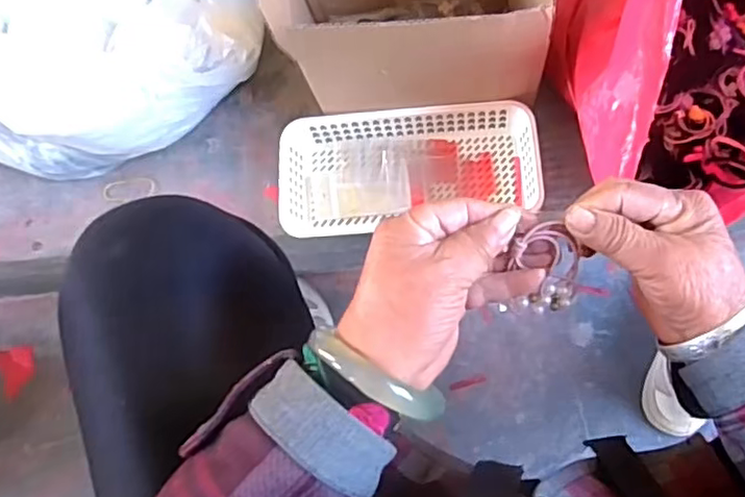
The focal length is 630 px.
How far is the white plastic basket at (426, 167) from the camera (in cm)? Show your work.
Edges: (276, 181), (541, 157)
True size ≈ 28.4 cm
Size in pixels = √((541 − 276)² + (181 − 157)²) = 266 px
Distance = focal length × true size / size in pixels = 630 × 28.4 / 266 = 67.3 cm
